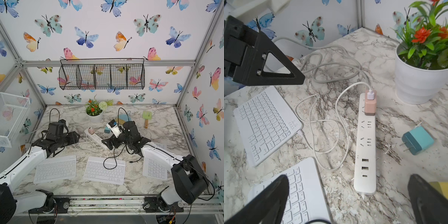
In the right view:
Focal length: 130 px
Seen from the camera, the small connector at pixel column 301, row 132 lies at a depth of 342 millimeters.
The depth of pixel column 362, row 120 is 299 millimeters.
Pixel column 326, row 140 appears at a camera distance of 319 millimeters.
